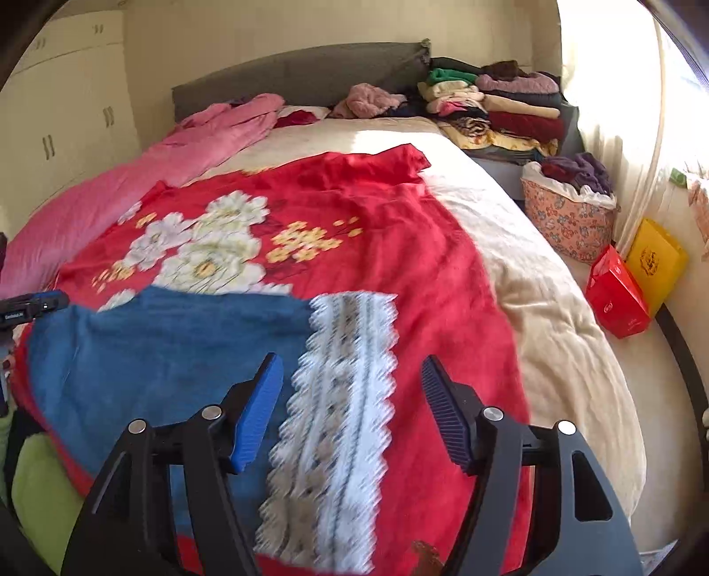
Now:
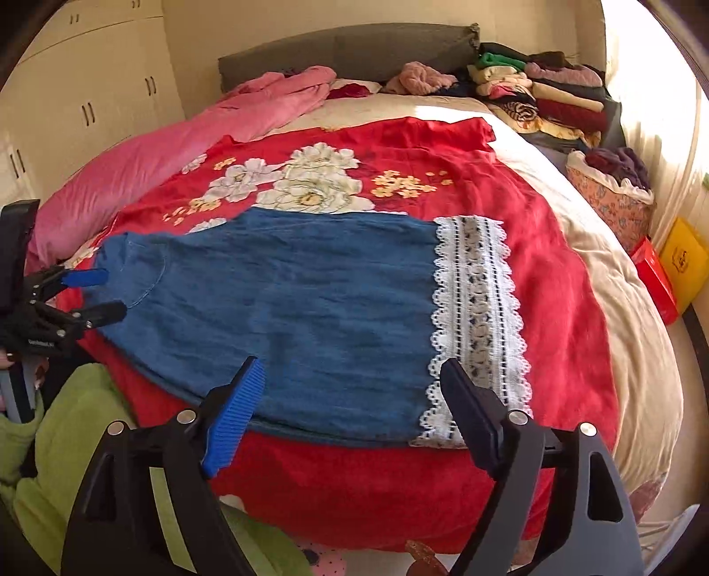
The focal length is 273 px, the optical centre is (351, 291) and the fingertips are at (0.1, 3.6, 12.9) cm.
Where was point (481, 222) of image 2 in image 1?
[362, 303]
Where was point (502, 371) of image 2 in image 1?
[336, 505]
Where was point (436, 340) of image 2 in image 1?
[277, 453]
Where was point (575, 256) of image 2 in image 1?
[502, 321]
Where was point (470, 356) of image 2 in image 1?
[308, 476]
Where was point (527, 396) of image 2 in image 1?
[364, 534]
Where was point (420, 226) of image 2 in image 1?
[293, 312]
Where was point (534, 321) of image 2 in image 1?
[410, 434]
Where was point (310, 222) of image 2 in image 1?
[190, 309]
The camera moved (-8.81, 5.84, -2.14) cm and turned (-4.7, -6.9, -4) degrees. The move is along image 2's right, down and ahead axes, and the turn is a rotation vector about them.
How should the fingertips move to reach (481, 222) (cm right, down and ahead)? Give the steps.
Match in image 1: (362, 303)
Lens distortion: too large to triangulate
Estimated depth: about 23.0 cm
Right of the camera: about 12.1 cm
Down from the camera: about -6.5 cm
From the fingertips = (right, down, depth) - fingertips = (12.1, -6.5, 23.0) - (0.1, 3.6, 12.9) = (12.0, -10.1, 10.1) cm
Is that point where the fingertips would close? no
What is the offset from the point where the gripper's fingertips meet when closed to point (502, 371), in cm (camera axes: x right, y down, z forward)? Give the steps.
Match in image 1: (336, 505)
Lens distortion: too large to triangulate
Estimated depth: about 14.1 cm
Right of the camera: about 9.0 cm
Down from the camera: about 4.8 cm
From the fingertips = (right, down, depth) - fingertips = (9.0, 4.8, 14.1) - (0.1, 3.6, 12.9) = (8.9, 1.2, 1.2) cm
Is that point where the fingertips would close? no
